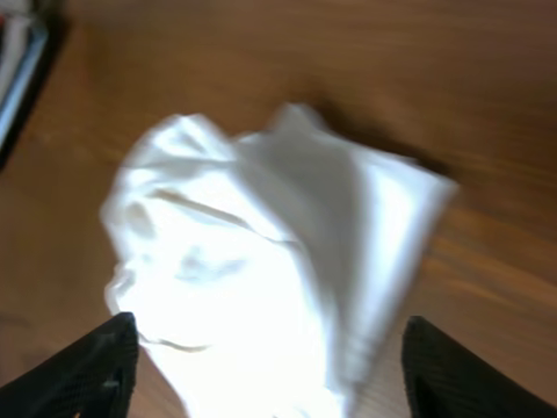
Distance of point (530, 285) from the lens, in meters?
0.228 m
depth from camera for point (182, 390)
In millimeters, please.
289 mm
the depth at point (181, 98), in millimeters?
358 mm
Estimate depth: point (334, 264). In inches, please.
9.9 in
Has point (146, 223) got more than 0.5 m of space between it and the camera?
no
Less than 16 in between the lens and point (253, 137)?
yes
